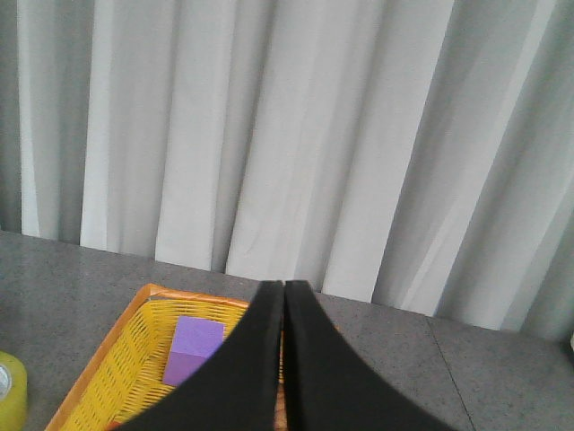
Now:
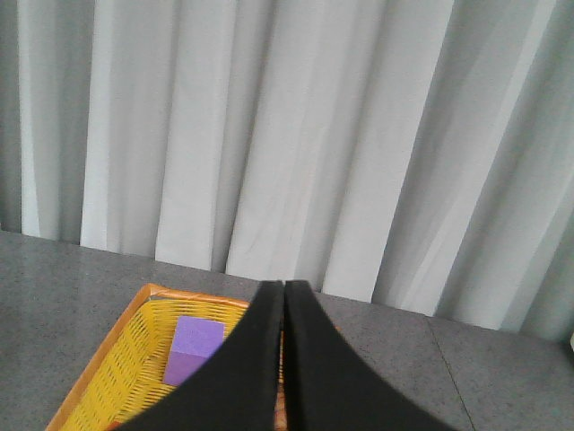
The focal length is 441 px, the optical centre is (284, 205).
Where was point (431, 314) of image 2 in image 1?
[432, 314]
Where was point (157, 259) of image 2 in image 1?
[157, 258]
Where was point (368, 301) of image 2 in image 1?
[368, 301]
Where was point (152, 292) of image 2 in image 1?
[151, 292]
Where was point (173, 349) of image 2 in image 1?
[173, 349]
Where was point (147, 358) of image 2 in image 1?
[147, 358]
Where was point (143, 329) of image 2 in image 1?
[143, 329]
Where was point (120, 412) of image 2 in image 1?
[120, 412]
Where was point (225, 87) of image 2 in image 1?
[225, 87]
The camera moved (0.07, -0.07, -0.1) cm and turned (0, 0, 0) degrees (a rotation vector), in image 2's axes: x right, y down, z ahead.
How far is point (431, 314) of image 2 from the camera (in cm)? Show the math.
Match in image 1: (432, 314)
Lens distortion: small
Corrected for the turn = (432, 314) rotated by (0, 0, 0) degrees = (432, 314)
Shift in x = 432 - 431 = 1 px, too small to triangulate
Depth ~ 84.3 cm
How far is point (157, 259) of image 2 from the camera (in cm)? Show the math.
Match in image 1: (157, 258)
Lens distortion: small
Corrected for the turn = (157, 258) rotated by (0, 0, 0) degrees = (157, 258)
Shift in y = 258 - 259 = -1 px, too small to triangulate
Depth ~ 82.6 cm
